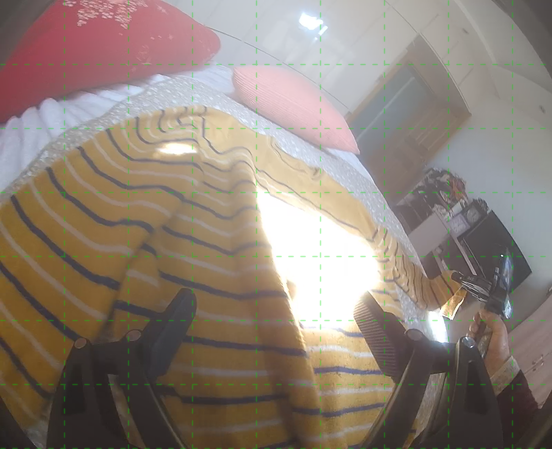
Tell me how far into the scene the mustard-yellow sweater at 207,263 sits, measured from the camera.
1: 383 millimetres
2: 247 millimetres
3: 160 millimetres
3

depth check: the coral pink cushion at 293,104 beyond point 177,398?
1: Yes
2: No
1

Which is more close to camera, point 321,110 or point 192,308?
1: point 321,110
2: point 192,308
2

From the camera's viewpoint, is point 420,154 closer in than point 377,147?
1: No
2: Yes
2

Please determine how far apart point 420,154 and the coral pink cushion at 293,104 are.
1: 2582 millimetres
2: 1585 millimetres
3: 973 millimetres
1

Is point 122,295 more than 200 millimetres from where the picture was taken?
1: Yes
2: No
2

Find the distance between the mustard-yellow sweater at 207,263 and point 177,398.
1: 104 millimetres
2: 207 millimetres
1

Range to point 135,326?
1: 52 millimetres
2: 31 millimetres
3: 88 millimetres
3

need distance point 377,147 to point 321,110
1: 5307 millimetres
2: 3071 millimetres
2

